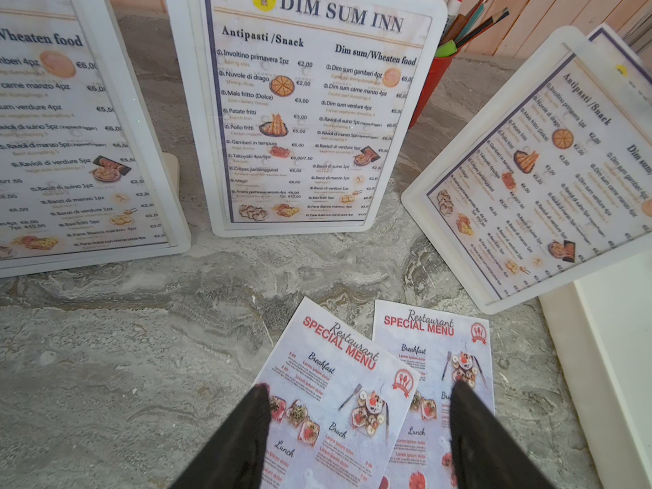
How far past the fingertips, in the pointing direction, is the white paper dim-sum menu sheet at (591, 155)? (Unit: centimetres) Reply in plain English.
The along-axis distance from the fingertips to the white paper dim-sum menu sheet at (591, 155) works out to 16.7 cm.
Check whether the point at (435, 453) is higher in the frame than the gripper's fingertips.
No.
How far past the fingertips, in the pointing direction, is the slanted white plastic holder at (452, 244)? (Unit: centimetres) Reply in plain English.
The along-axis distance from the fingertips to the slanted white plastic holder at (452, 244) works out to 23.6 cm.
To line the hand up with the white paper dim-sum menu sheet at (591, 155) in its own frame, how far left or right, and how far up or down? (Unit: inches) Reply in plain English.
To line the gripper up with the white paper dim-sum menu sheet at (591, 155) in its own frame, it should move 7.0 in right and 1.0 in up.
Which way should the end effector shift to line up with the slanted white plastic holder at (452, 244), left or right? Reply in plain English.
Relative to my fingers, the slanted white plastic holder at (452, 244) is on my right.
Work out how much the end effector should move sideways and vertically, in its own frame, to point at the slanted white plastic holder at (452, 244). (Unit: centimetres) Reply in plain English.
The sideways and vertical offset from the gripper's axis to the slanted white plastic holder at (452, 244) is 10.6 cm right and 9.0 cm down.
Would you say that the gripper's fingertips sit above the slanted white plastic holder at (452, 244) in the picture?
No.
